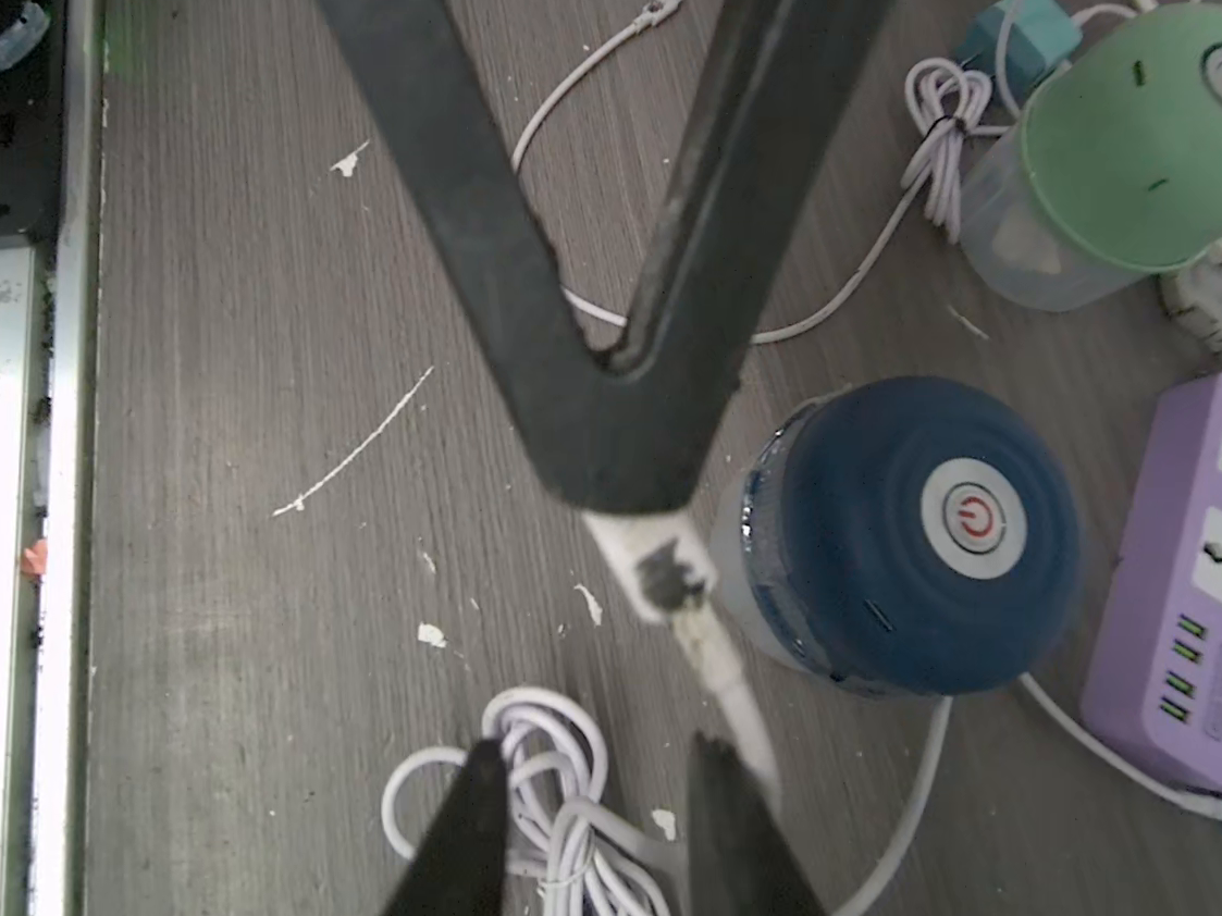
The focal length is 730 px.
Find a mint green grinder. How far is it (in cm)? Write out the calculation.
Position in the image: (1157, 145)
Edges: (1071, 69), (1200, 254)
Size in the image = sqrt((1200 - 1071)**2 + (254 - 69)**2) = 226 px
Actual size ~ 7.9 cm
Distance = focal length * actual size / size in the image = 730 * 7.9 / 226 = 25.5 cm
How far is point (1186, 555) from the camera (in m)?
0.288
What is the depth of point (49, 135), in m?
0.302
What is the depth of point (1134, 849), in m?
0.281
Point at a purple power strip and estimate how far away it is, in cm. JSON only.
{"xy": [1179, 697], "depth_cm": 26.9}
